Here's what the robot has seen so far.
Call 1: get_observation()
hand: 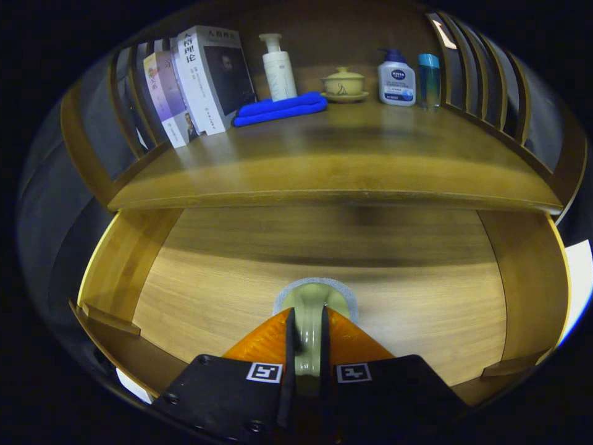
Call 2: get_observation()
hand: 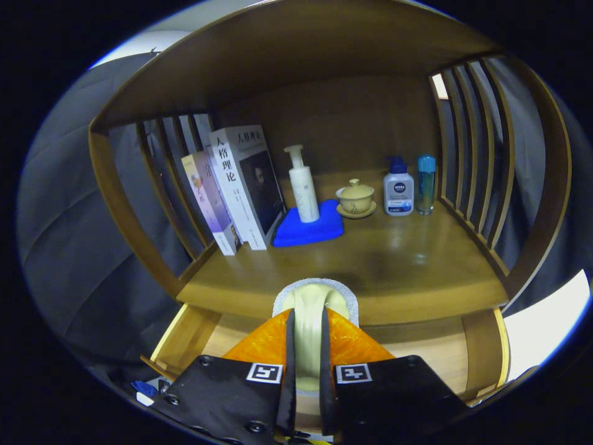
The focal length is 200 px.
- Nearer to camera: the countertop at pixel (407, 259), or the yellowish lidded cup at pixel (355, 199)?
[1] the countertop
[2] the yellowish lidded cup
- 1
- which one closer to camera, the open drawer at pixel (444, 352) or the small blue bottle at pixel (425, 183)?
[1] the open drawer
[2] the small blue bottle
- 1
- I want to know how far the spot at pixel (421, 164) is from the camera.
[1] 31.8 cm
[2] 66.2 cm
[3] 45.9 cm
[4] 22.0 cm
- 1
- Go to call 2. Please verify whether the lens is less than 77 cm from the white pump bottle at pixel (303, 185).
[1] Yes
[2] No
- 1
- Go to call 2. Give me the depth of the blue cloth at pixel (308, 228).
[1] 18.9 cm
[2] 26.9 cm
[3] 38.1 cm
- 3
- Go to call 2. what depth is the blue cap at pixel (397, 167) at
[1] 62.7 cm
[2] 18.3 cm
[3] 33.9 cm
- 3
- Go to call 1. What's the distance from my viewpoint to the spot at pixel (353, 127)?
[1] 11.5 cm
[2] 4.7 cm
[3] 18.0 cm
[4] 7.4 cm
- 3
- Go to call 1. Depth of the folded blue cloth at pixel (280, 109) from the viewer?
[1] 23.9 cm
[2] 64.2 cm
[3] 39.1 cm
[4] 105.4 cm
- 1
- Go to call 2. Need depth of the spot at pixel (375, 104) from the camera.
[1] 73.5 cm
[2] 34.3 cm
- 2
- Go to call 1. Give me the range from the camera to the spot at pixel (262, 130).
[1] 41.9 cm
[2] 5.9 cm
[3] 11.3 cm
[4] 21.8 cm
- 4
